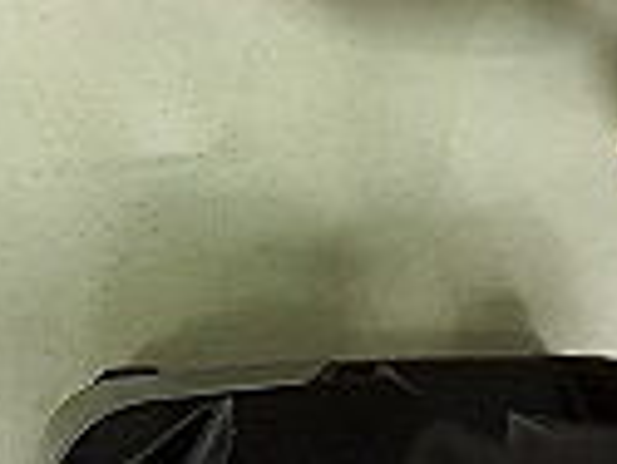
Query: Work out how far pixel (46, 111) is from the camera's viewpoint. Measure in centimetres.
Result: I'd say 57.9 cm.
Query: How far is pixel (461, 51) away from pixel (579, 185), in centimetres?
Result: Best guess: 34.8 cm.
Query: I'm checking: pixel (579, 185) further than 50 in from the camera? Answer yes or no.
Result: no
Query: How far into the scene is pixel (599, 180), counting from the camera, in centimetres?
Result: 90.8 cm from the camera.
